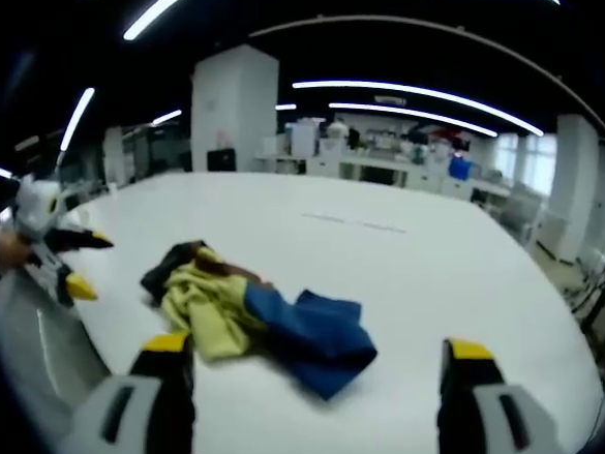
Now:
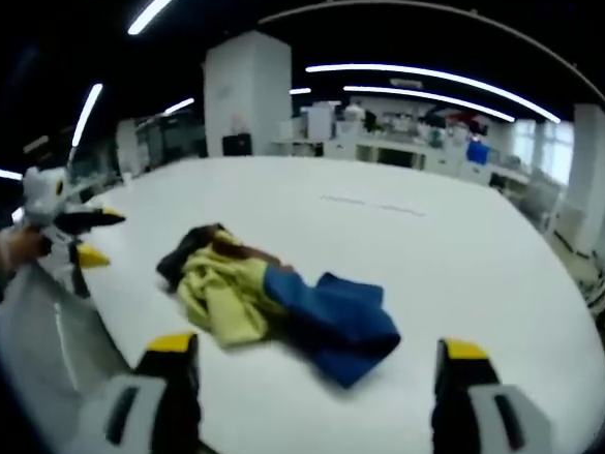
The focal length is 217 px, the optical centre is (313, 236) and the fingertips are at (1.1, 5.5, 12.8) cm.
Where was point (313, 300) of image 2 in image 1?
[292, 316]
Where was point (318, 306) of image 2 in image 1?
[297, 322]
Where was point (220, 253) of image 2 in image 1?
[203, 270]
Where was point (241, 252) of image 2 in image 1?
[223, 270]
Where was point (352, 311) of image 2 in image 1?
[330, 327]
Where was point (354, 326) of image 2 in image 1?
[331, 341]
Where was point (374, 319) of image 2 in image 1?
[352, 334]
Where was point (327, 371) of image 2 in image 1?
[307, 384]
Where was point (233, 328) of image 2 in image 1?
[215, 342]
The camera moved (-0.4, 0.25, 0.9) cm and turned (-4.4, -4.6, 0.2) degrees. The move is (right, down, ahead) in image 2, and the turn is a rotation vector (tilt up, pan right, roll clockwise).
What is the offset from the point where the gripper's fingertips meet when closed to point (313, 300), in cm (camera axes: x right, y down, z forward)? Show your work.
Match in image 1: (292, 316)
Lens distortion: small
Without the rotation = (292, 316) rotated by (4.4, 4.6, -0.2) degrees = (310, 297)
Disparity in x = 310 - 313 = -3 px, too small to triangulate
Depth ~ 20.1 cm
Right of the camera ~ 0.0 cm
Down from the camera ~ 6.1 cm
Offset = (right, down, depth) - fingertips = (0.0, 6.1, 20.1) - (1.1, 5.5, 12.8) = (-1.1, 0.6, 7.3) cm
Between the fingers? no
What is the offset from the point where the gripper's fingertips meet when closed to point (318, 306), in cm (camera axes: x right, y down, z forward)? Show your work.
Match in image 1: (297, 322)
Lens distortion: small
Without the rotation = (297, 322) rotated by (4.4, 4.6, -0.2) degrees = (315, 303)
Disparity in x = 315 - 318 = -3 px, too small to triangulate
Depth ~ 19.5 cm
Right of the camera ~ 0.4 cm
Down from the camera ~ 6.6 cm
Offset = (right, down, depth) - fingertips = (0.4, 6.6, 19.5) - (1.1, 5.5, 12.8) = (-0.7, 1.1, 6.7) cm
Between the fingers? no
